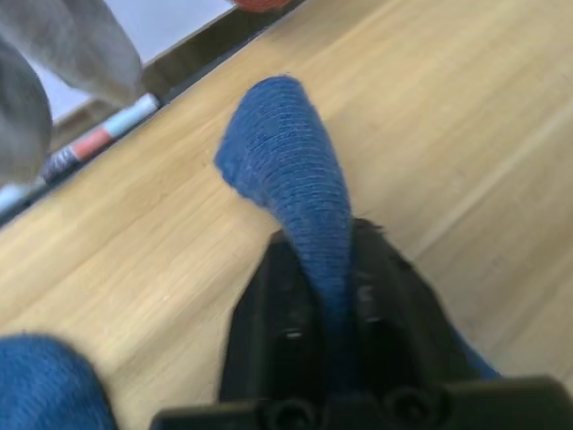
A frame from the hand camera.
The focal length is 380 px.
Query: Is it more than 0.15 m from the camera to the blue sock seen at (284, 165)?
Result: No
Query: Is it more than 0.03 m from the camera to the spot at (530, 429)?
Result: Yes
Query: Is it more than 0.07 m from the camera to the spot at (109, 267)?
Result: Yes
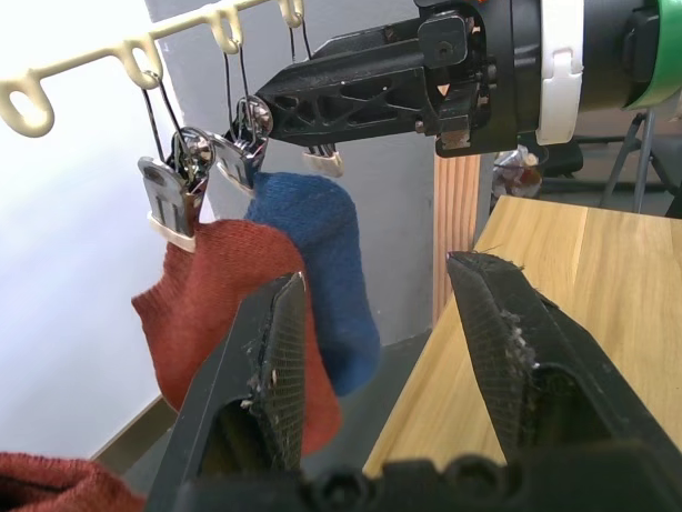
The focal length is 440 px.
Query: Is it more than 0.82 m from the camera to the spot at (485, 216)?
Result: No
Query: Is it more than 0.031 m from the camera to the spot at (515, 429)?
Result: Yes
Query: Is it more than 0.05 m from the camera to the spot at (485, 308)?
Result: Yes
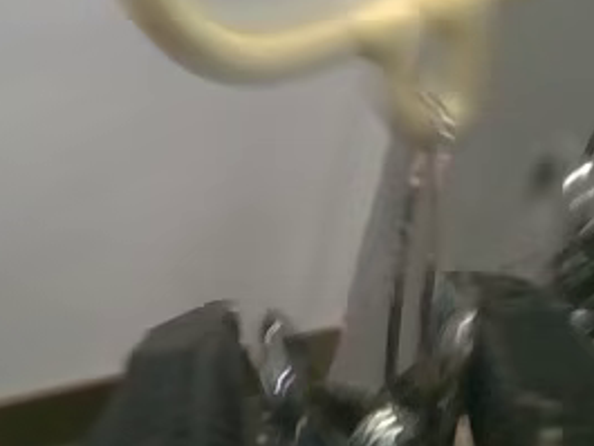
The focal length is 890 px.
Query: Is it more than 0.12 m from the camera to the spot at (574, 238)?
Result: Yes
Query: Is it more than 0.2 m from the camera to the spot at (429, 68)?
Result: No
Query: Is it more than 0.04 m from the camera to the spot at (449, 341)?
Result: Yes
